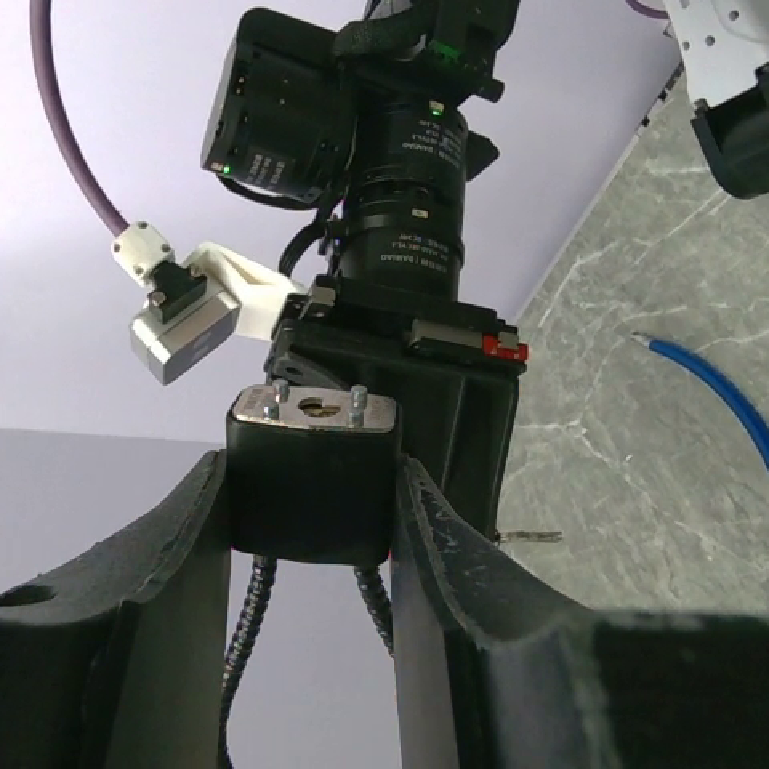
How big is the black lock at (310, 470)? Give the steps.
Physical size ≈ 3.5 cm
Endpoints: (303, 560), (317, 388)
Apparent size = √((317 − 303)² + (560 − 388)²) = 173 px
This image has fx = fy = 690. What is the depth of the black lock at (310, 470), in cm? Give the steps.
Distance = focal length × physical size / apparent size = 690 × 3.5 / 173 = 14.0 cm
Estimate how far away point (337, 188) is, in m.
0.307
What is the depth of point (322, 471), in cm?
13.1
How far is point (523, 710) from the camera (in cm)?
4.8
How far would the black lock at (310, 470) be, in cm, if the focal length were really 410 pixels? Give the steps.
Distance = focal length × physical size / apparent size = 410 × 3.5 / 173 = 8.3 cm
